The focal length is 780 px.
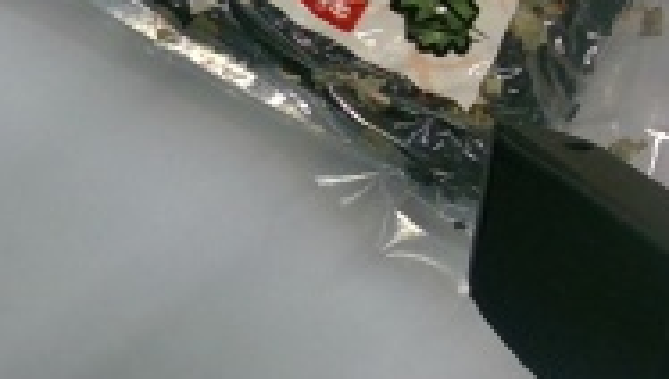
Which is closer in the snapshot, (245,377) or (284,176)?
(245,377)

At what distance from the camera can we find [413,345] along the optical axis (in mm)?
185

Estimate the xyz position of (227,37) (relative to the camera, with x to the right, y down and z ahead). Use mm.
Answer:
(-26, -37, 187)

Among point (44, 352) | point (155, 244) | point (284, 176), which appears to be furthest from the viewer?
point (284, 176)

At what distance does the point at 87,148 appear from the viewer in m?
0.177

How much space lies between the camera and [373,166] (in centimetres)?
18.6

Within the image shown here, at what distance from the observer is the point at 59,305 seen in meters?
0.158

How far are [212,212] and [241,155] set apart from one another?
0.018m

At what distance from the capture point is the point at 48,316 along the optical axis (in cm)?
15.6

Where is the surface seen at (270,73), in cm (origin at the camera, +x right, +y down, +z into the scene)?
(-1.6, -2.8, 18.7)

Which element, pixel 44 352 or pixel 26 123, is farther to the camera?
pixel 26 123

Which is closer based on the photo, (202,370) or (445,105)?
(202,370)

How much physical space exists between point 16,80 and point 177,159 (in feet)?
0.143

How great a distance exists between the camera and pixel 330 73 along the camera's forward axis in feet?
0.624

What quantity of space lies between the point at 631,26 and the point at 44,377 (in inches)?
7.52

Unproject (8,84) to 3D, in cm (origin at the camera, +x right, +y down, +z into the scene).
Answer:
(-7.8, -2.6, 17.7)

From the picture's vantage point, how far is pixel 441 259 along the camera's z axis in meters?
0.188

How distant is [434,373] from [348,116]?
2.45 inches

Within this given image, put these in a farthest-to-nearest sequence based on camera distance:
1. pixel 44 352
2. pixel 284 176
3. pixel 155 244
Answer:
pixel 284 176 > pixel 155 244 > pixel 44 352

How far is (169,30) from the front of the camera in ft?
0.609

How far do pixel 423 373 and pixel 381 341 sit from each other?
0.039 ft

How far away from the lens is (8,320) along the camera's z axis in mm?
152

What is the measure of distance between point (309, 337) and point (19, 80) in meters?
0.092
